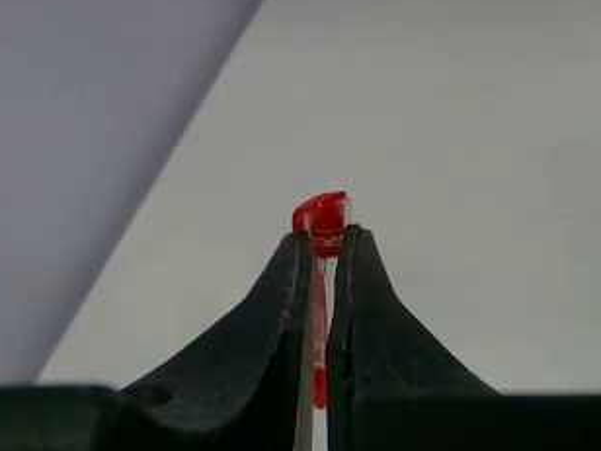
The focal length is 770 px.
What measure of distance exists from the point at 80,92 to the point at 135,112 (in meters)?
0.055

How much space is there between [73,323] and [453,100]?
0.399 metres

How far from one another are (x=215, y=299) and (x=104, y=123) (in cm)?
22.2

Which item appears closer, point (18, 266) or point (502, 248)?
point (502, 248)

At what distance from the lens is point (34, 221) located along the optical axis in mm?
692

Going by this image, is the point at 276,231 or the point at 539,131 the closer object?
the point at 539,131

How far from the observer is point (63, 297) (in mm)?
726

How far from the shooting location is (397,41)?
580 mm

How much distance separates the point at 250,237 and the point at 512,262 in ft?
0.746

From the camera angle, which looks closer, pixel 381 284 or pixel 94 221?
pixel 381 284

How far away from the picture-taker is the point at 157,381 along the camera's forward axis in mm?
84

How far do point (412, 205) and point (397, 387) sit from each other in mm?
418

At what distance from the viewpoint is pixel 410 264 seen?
47.0 centimetres

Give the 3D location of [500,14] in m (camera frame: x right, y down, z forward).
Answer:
(0.138, -0.146, 0.516)

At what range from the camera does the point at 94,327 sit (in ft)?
2.214

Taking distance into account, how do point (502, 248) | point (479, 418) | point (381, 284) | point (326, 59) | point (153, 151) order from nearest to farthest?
point (479, 418) → point (381, 284) → point (502, 248) → point (326, 59) → point (153, 151)

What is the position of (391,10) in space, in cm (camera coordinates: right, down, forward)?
(7.3, -17.2, 60.3)

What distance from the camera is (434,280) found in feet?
1.483

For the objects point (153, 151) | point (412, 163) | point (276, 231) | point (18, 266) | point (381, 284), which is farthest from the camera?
point (153, 151)

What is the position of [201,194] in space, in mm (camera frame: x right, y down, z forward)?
(-83, -27, 662)

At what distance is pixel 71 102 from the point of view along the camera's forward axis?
684mm

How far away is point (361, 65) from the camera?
1.955 feet

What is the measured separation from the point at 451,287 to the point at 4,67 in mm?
422
